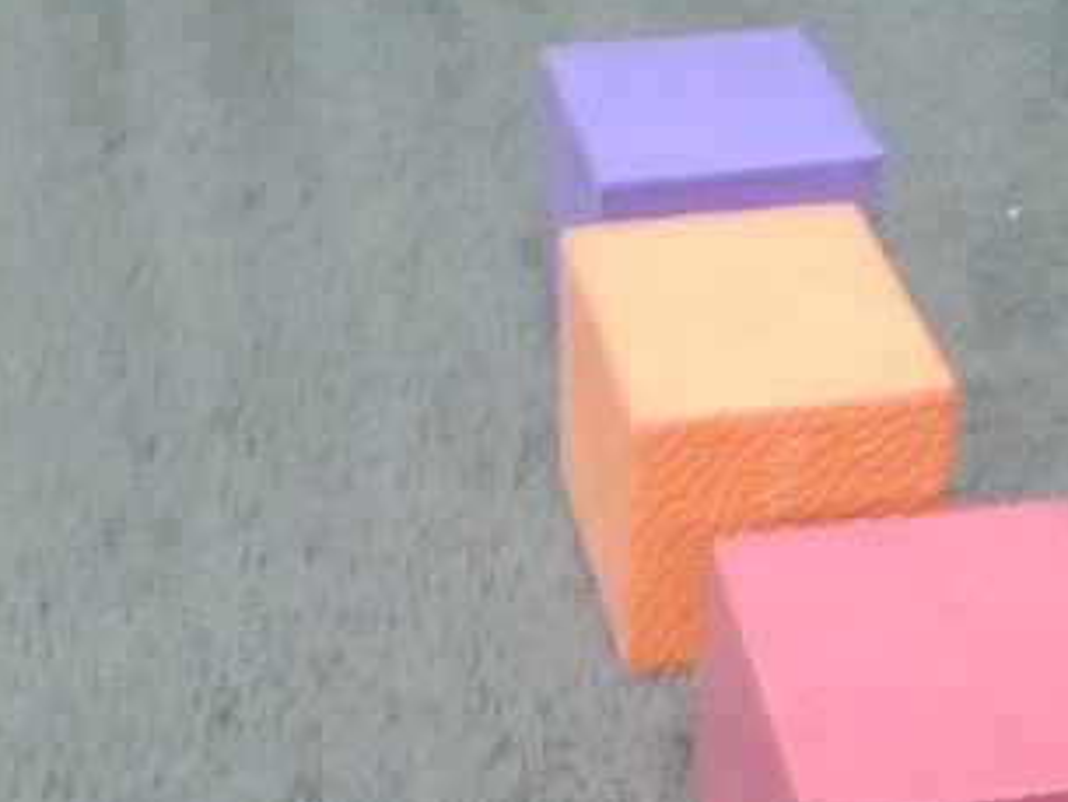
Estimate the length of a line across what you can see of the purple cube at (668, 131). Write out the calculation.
Real size ≈ 7.0 cm
Edge pixels: (544, 141), (862, 117)
Apparent size = √((862 − 544)² + (141 − 117)²) = 319 px
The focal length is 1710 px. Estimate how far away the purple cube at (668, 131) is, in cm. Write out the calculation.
Distance = focal length × real size ÷ apparent size = 1710 × 7.0 ÷ 319 = 37.5 cm
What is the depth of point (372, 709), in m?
0.317
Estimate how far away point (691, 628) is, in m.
0.321
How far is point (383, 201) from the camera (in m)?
0.451
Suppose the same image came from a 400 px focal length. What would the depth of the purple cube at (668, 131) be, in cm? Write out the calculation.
Distance = focal length × real size ÷ apparent size = 400 × 7.0 ÷ 319 = 8.8 cm
